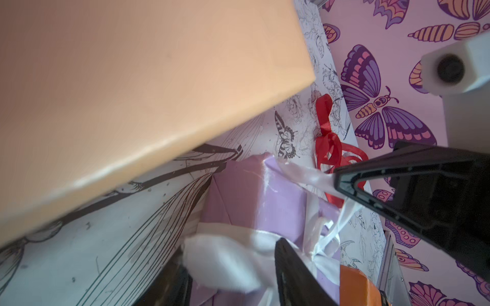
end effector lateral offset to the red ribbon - Right 189 mm
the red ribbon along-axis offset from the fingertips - 253 mm
